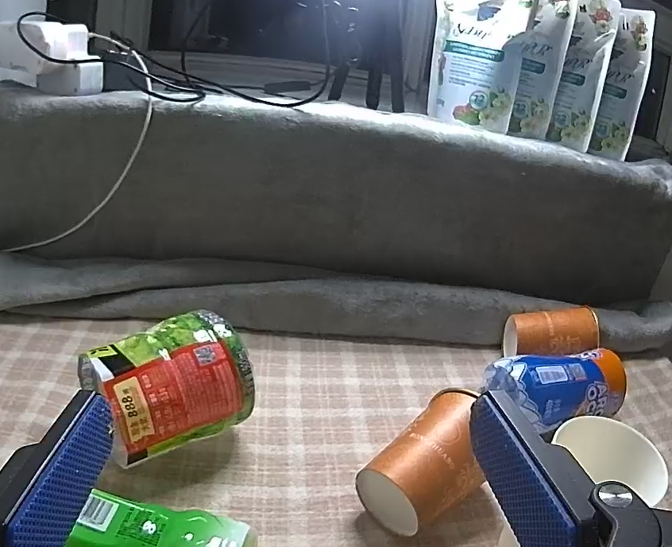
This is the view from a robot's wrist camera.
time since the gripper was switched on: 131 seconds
What is the depth value of the surface at (524,324)?

Approximately 43.5 centimeters

between the surface at (226,135) and the tipped orange cup @ (421,475) which is further from camera

The surface at (226,135)

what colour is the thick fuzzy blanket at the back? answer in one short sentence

the blanket is grey.

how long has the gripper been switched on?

131 seconds

At what distance from the camera does the surface at (161,122) appear?

Approximately 40.3 centimeters

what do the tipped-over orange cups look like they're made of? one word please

paper

Length of the straight line joining the tipped orange cup @ (421,475) and the surface at (646,299)?

Approximately 47.7 centimeters

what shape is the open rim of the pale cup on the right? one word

round

